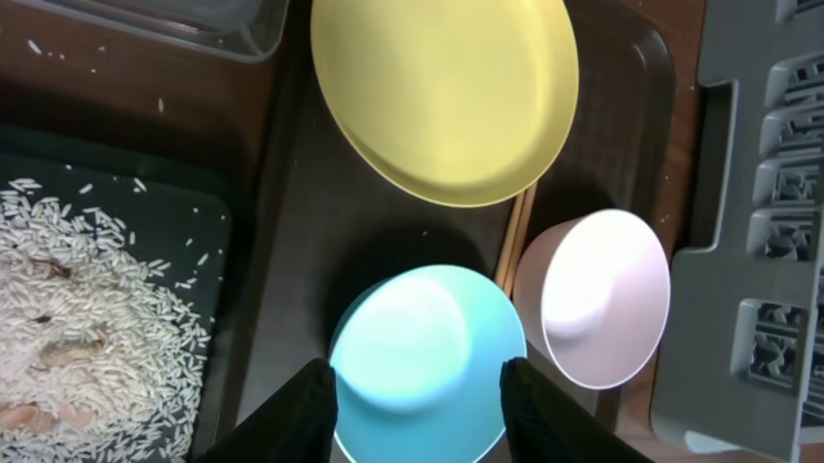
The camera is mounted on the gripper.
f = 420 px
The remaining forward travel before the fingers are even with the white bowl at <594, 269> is 20.7 centimetres.
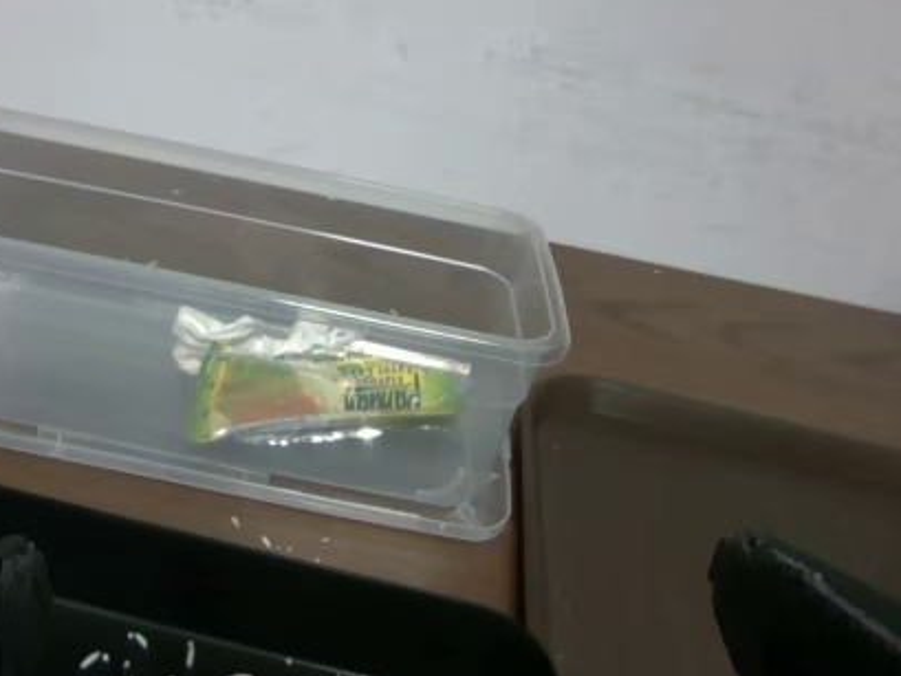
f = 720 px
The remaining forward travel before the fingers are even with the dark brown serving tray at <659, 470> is 23.8 centimetres.
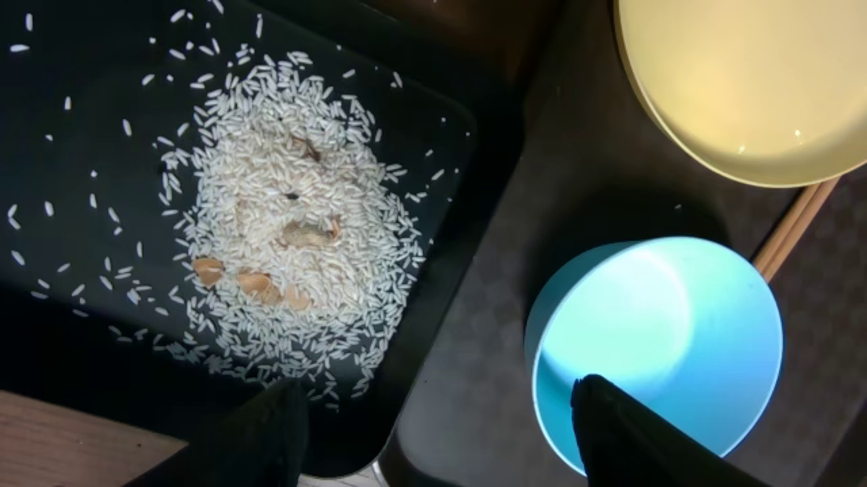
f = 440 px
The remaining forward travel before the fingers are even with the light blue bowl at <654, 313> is 12.7 centimetres.
